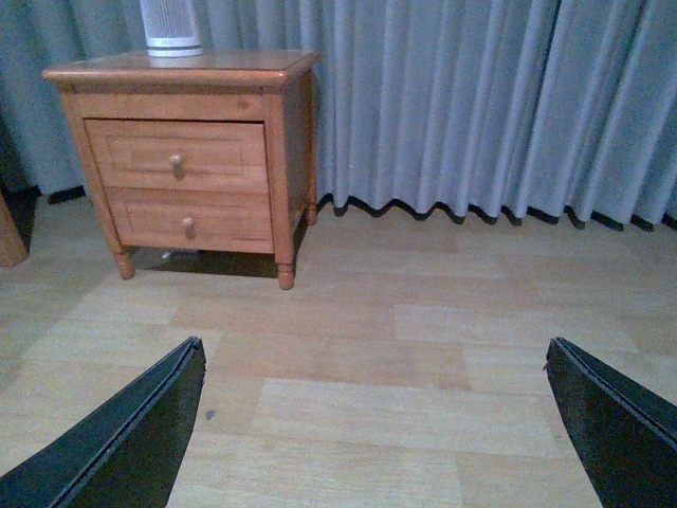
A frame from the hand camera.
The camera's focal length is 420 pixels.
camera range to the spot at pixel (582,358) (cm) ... 9.0
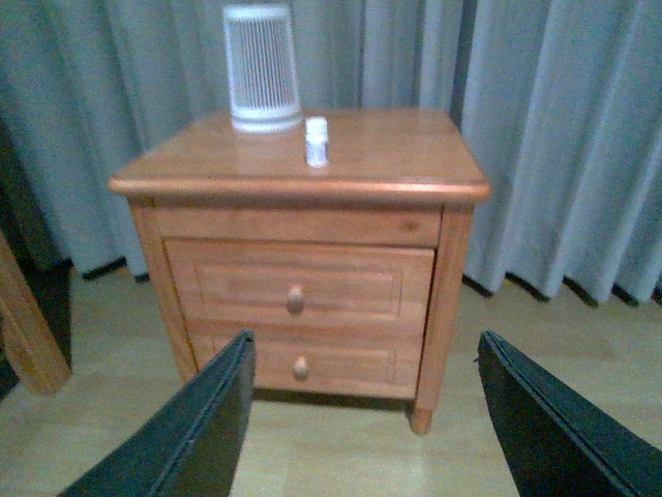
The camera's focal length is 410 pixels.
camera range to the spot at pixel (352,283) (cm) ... 58.9
